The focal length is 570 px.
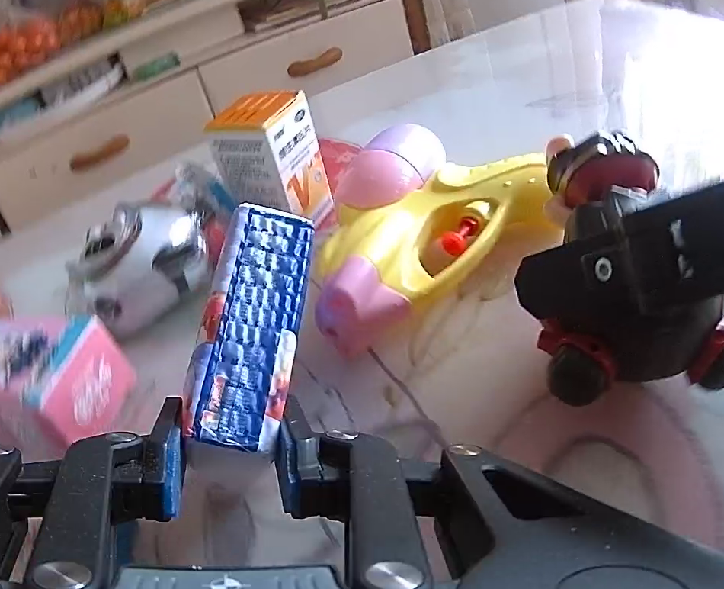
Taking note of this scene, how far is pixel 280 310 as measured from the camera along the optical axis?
0.13m

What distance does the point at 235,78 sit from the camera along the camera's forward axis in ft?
3.85

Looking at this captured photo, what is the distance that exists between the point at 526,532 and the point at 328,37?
131.4 cm

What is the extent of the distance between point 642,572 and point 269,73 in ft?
4.22

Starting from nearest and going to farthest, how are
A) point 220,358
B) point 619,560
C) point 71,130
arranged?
point 619,560, point 220,358, point 71,130

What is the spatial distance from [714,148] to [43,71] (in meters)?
1.16

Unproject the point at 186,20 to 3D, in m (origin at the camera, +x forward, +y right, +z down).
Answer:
(1.100, -0.364, -0.608)

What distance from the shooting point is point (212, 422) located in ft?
0.39

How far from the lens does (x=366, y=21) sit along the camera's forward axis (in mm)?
1243

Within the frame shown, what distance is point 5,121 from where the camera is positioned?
3.333ft

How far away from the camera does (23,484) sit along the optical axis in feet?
0.26

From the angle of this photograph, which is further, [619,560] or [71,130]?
[71,130]

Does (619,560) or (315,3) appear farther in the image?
(315,3)

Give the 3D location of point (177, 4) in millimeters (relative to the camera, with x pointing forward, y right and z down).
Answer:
(1076, -379, -640)

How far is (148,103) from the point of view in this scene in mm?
1112

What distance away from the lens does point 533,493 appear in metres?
0.09

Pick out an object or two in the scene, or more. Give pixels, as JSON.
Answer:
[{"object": "yellow toy", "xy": [454, 233]}]

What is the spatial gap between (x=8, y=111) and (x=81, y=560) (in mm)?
1278
